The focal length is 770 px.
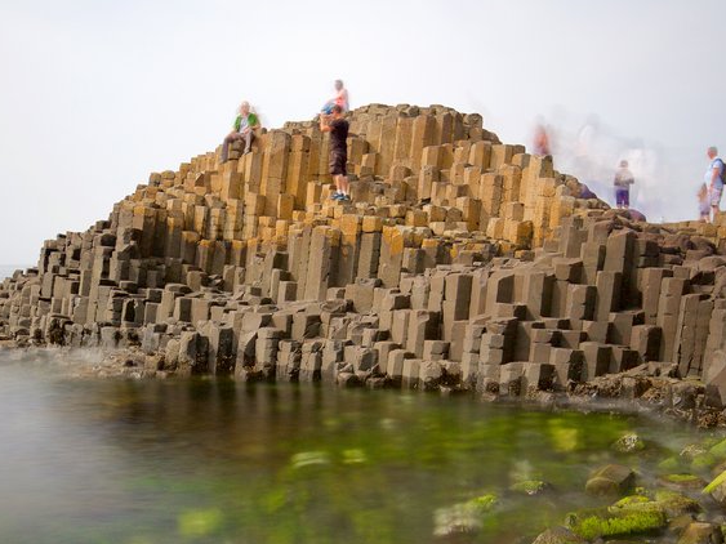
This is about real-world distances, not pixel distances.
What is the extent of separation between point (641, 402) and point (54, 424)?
28.0 ft

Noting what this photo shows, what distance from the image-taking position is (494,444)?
9461 millimetres

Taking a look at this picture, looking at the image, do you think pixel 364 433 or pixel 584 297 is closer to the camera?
pixel 364 433

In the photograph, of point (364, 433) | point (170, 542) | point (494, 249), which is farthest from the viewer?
point (494, 249)

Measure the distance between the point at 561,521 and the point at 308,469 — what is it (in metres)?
3.05

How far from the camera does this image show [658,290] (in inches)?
473

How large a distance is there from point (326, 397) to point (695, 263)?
245 inches

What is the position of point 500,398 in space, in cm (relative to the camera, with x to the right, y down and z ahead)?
(213, 196, 1201)

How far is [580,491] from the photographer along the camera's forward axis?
7.40 m

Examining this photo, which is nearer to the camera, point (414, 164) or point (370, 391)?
point (370, 391)

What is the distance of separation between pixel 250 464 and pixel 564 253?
22.6 ft

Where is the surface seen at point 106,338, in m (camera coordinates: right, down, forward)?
(-6.04, 1.56, 18.21)

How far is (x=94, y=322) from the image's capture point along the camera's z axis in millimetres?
18827

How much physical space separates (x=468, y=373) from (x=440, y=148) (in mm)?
9681

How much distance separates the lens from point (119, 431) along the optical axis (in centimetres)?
1099

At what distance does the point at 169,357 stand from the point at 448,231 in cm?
643

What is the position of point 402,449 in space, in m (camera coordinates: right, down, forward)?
(0.48, 2.14, 9.39)

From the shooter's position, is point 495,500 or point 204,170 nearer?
point 495,500

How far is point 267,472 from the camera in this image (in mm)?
8640

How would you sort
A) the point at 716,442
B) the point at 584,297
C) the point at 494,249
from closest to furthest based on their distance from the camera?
the point at 716,442 → the point at 584,297 → the point at 494,249

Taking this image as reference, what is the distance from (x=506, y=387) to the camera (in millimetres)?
12084

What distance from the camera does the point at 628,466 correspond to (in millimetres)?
7865

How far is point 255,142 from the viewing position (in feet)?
70.1
